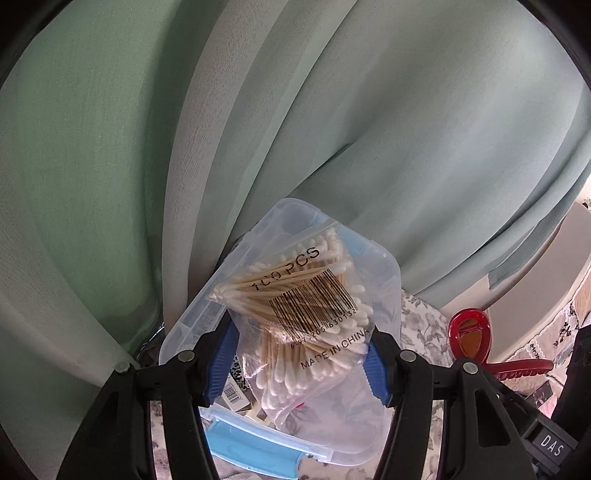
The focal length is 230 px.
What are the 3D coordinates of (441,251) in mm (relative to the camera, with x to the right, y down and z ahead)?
(321, 1, 416)

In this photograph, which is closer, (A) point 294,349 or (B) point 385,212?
(A) point 294,349

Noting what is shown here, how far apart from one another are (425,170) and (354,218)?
0.565 feet

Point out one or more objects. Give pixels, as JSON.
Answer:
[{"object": "open clear plastic container", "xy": [384, 281]}]

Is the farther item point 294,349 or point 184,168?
point 184,168

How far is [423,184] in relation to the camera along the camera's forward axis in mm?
340

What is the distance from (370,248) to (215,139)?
0.901 ft

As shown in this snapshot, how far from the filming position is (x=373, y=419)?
11.90 inches

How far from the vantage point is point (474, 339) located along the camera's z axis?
0.443 m

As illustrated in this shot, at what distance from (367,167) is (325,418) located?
0.429m

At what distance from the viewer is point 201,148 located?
18.0 cm

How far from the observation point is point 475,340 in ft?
1.439

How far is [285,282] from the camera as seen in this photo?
11.0cm

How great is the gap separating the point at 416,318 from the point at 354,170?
17.12 inches

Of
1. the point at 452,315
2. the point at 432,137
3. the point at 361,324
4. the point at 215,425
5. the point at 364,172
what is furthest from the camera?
the point at 452,315

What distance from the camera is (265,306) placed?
10.6 centimetres

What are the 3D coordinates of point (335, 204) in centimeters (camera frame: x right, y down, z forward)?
(8.2, -9.0, 42.9)

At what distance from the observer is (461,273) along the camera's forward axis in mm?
442
